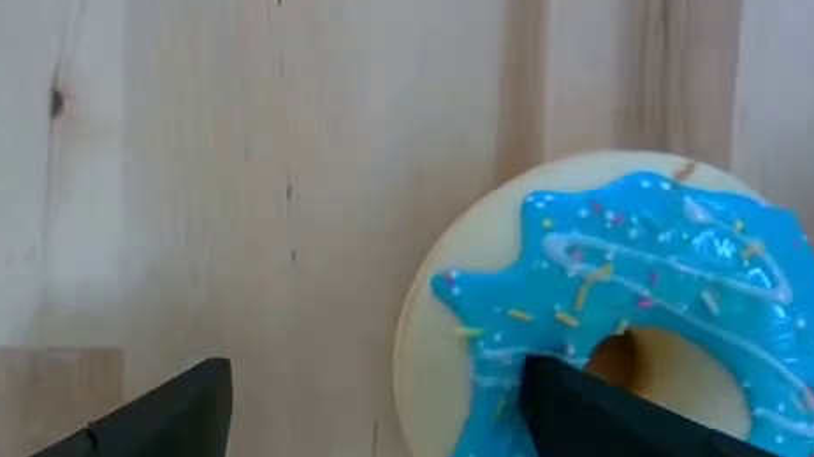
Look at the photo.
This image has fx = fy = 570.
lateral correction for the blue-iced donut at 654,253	Right 4.7 cm.
